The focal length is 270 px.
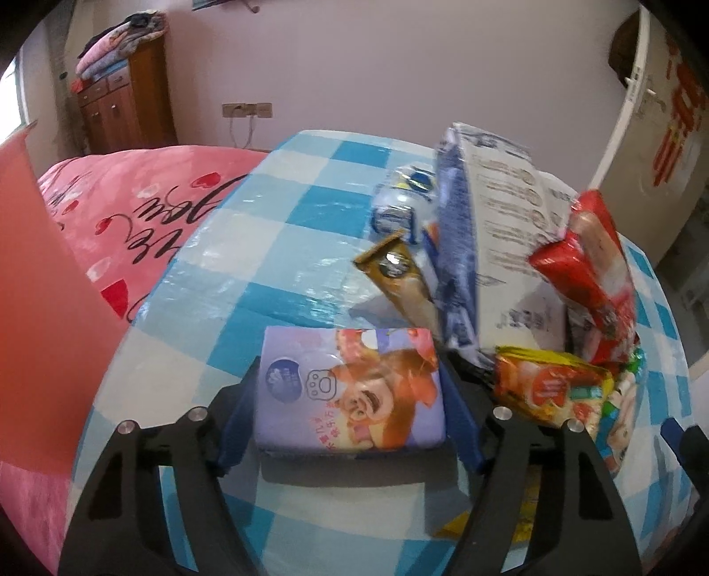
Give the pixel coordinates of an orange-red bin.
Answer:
(40, 284)

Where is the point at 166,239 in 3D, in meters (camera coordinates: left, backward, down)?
(0.261, -0.318, -0.070)

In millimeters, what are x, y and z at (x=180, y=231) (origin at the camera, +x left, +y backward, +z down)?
(243, -328, -82)

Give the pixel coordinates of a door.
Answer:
(656, 120)

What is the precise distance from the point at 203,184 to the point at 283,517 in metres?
0.483

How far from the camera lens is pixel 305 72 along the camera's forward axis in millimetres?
998

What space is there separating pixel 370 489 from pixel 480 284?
0.098 m

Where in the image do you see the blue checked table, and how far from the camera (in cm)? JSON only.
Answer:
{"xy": [275, 248], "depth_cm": 17.2}

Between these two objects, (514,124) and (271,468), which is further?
(514,124)

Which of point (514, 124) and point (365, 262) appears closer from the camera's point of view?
point (365, 262)

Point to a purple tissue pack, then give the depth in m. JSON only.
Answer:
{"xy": [350, 390], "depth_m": 0.093}

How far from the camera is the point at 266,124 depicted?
127.1 centimetres

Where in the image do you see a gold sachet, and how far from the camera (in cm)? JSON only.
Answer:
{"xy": [399, 279], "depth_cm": 13.2}

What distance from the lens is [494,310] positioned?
97mm

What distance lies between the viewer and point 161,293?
0.141m

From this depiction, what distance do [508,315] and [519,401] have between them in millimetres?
35

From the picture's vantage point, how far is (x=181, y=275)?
151 mm

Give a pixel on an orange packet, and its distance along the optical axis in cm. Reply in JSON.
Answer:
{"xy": [550, 386], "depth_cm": 7.7}

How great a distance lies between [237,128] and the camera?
51.81 inches

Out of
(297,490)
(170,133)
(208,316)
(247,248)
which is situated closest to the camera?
(297,490)

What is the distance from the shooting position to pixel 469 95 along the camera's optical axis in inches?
35.05

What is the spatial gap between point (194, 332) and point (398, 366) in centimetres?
10.8

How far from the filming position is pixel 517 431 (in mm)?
62
